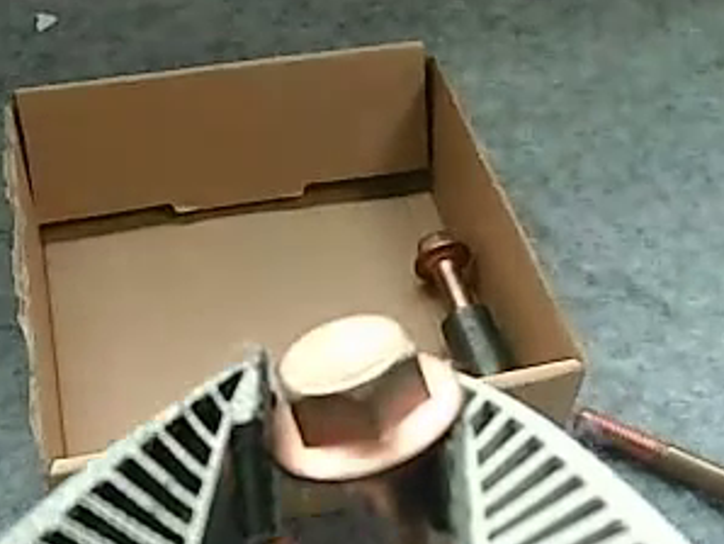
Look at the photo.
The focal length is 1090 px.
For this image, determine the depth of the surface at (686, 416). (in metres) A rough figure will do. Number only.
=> 0.37
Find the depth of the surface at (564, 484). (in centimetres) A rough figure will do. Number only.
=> 10
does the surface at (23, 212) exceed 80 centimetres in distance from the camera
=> No.
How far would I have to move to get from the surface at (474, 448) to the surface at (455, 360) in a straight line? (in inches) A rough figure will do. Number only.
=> 10
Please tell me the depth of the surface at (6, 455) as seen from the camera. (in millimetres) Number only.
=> 346
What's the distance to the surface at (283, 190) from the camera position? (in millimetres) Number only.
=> 413
